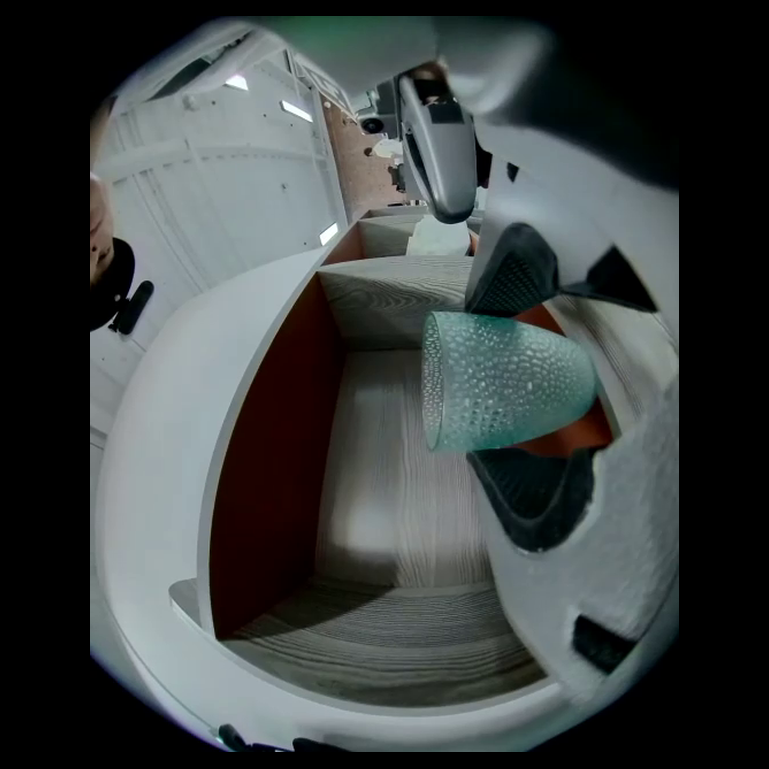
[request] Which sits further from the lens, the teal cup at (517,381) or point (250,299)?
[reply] Point (250,299) is more distant.
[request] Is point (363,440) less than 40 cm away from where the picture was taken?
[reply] Yes
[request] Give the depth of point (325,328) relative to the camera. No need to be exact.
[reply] 19 cm or so.
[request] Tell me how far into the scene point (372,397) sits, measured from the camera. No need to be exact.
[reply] About 23 cm.
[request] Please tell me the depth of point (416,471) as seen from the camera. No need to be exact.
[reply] It's roughly 17 cm from the lens.
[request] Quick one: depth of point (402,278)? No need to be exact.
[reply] Its depth is about 17 cm.
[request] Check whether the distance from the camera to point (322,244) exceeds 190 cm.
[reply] Yes
